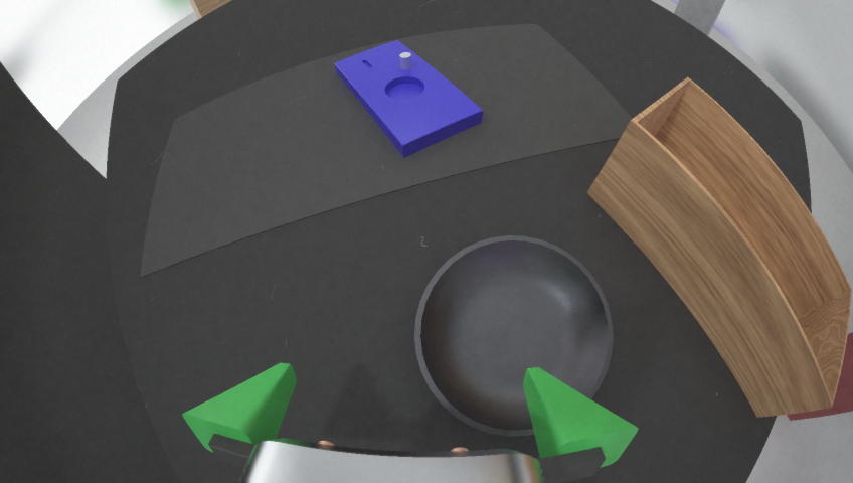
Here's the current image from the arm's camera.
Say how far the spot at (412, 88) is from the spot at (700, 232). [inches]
about 9 inches
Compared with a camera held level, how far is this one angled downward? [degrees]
about 64 deg
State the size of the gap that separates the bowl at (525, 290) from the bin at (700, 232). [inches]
about 2 inches
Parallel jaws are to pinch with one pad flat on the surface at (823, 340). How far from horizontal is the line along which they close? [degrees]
about 0 deg
